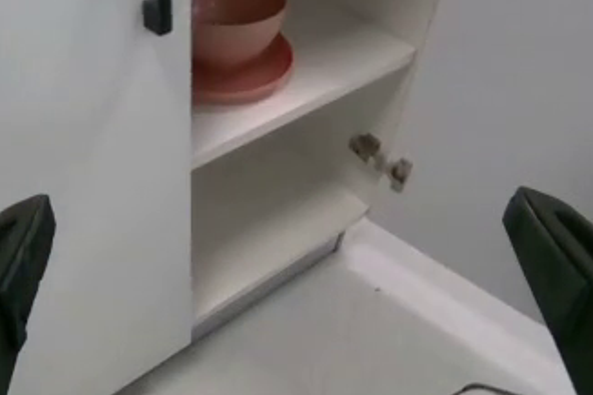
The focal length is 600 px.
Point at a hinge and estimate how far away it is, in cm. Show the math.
Position in the image: (362, 142)
Endpoints: (359, 135), (406, 180)
Size in the image = √((406 − 359)² + (180 − 135)²) = 65 px
True size ≈ 9.8 cm
Distance from the camera = focal length × true size / size in the image = 600 × 9.8 / 65 = 90.5 cm
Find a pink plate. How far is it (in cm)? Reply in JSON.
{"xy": [241, 84], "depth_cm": 65.7}
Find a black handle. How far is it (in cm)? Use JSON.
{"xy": [157, 6], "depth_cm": 40.5}
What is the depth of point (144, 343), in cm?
69.9
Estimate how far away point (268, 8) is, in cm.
68.7
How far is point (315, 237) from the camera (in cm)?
92.0
